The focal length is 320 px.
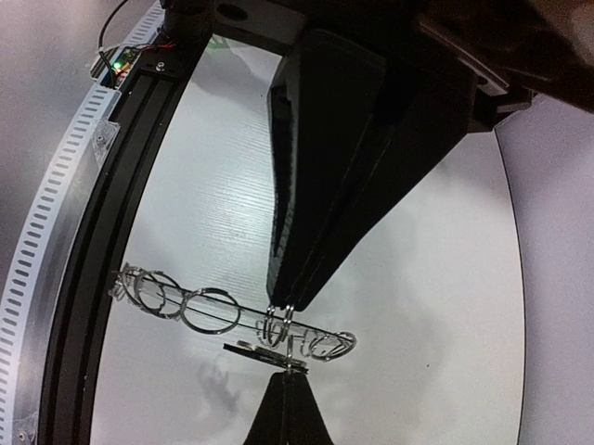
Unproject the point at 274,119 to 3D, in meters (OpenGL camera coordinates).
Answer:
(-0.005, 0.038, -0.111)

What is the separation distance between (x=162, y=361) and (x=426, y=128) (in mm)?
313

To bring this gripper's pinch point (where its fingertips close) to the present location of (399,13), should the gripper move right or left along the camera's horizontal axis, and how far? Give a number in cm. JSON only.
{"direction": "right", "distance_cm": 2.6}

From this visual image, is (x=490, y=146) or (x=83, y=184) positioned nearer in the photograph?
(x=83, y=184)

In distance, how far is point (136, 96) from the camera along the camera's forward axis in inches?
14.68

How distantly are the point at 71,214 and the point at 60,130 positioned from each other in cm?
12.0

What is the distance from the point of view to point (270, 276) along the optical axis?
0.102 meters

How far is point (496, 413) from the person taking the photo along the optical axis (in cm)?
40.2

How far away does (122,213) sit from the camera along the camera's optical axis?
0.320 meters

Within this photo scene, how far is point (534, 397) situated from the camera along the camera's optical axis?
0.438 meters

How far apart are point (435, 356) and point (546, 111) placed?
25.40 inches

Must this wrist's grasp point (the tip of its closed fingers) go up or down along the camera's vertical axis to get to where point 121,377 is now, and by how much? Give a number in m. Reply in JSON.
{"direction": "down", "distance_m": 0.103}

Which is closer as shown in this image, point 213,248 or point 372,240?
point 213,248

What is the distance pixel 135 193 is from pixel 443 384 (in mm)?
486

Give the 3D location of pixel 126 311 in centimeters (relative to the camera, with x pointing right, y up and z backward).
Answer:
(-16.6, -9.0, -28.7)

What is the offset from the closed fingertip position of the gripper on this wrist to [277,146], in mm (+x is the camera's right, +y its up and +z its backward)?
(-4, 79, -18)

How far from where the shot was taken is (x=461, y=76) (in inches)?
2.62

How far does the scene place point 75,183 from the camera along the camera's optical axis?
0.307 meters

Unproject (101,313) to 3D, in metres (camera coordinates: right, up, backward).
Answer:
(-0.191, -0.093, -0.276)

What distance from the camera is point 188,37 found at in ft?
1.315

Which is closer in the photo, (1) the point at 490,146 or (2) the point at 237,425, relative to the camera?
(2) the point at 237,425

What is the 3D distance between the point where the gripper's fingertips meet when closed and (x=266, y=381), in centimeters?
25.0

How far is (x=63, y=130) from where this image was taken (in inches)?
12.57

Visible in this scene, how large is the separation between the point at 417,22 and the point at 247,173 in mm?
339

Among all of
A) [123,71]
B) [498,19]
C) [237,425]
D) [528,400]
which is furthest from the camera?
[528,400]

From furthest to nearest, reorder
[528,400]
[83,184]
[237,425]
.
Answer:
1. [528,400]
2. [83,184]
3. [237,425]

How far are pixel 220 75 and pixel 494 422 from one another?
0.730m
